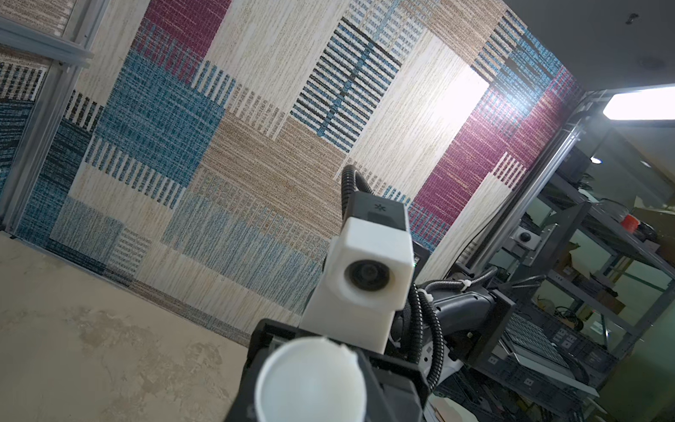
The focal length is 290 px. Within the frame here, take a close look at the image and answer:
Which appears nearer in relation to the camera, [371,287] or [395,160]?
[371,287]

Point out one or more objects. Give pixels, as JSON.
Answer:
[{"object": "white glue stick", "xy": [310, 397]}]

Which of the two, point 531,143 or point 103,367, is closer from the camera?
point 103,367

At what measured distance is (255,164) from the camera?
63.8 cm

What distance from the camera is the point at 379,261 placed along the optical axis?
13.2cm

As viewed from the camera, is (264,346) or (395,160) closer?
(264,346)

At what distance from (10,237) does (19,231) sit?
8.1 cm

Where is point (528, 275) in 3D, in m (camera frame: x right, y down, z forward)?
(0.440, 0.139, 0.723)

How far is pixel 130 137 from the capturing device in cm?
57.7

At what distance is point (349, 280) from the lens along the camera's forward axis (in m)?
0.143

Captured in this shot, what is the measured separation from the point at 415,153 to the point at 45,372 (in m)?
0.771

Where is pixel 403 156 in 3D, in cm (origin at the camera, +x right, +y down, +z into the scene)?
(15.1, -12.2, 69.7)

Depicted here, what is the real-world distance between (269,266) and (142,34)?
0.539 m

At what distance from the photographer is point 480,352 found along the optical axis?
0.440 metres

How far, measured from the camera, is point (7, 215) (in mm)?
549

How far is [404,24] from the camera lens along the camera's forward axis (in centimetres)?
61.2

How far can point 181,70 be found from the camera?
1.836ft

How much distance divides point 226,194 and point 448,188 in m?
0.543
